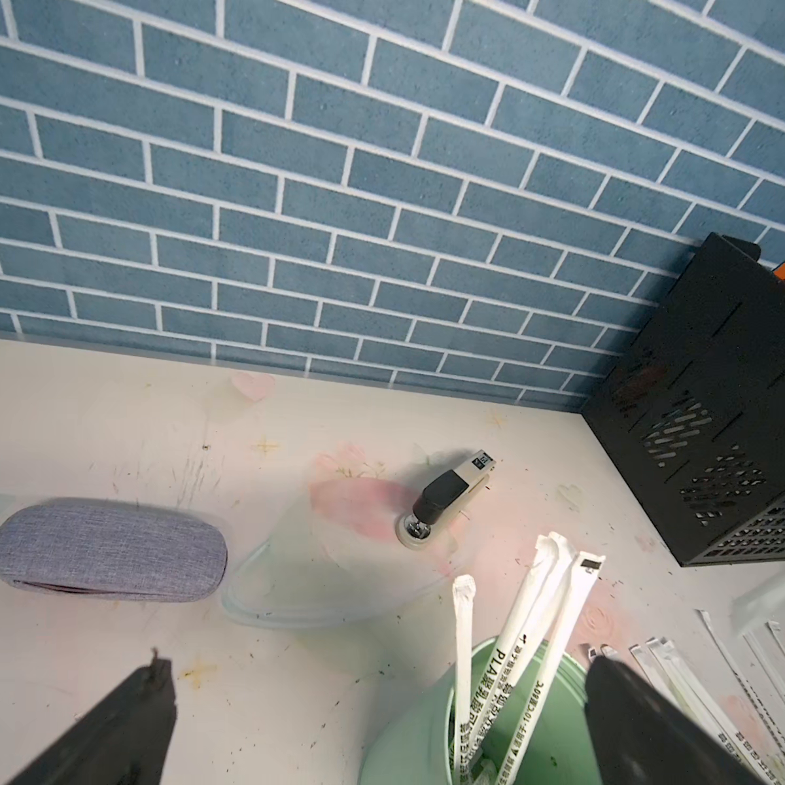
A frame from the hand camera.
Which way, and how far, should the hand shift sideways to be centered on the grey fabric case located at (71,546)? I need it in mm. Close to 222 mm left.
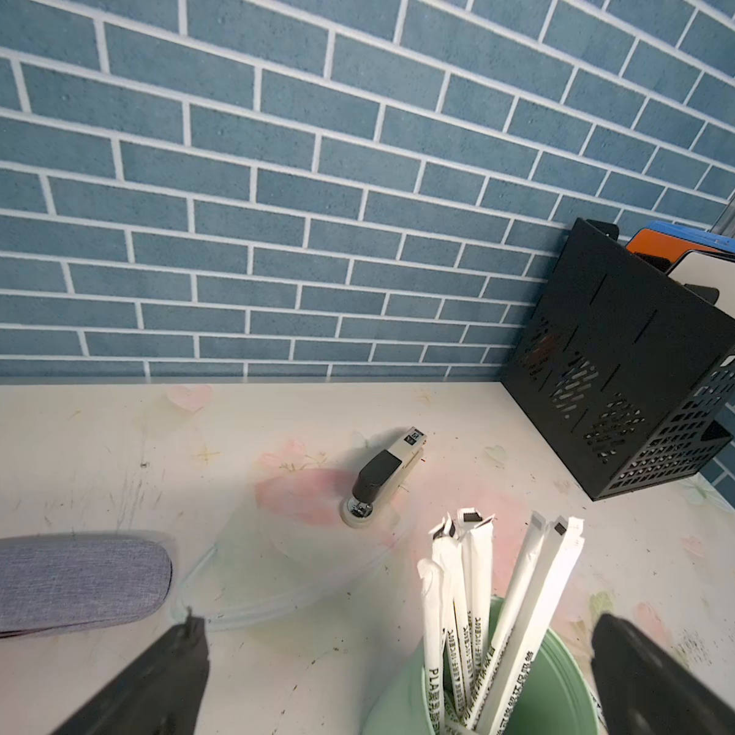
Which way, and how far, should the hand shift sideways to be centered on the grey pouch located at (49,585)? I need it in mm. Close to 262 mm left.
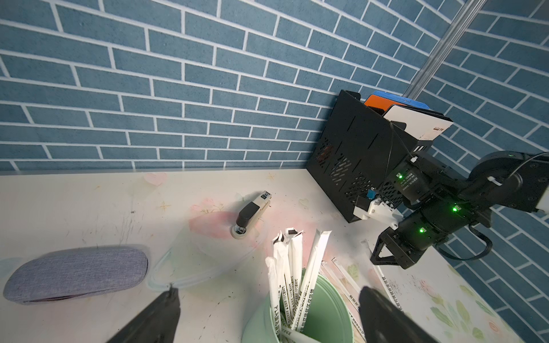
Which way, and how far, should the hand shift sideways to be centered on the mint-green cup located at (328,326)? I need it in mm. Close to 76 mm right.
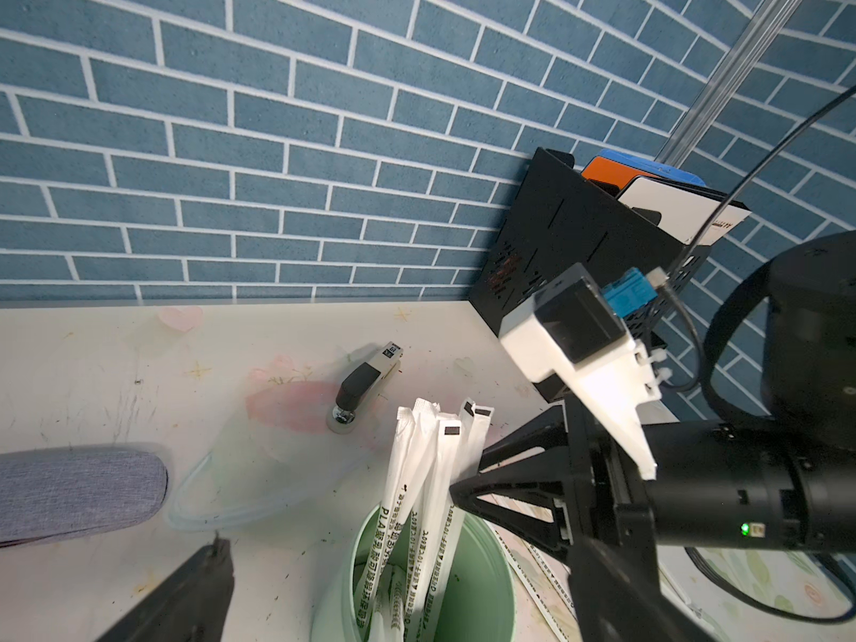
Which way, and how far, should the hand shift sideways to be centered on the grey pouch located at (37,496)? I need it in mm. Close to 282 mm left.
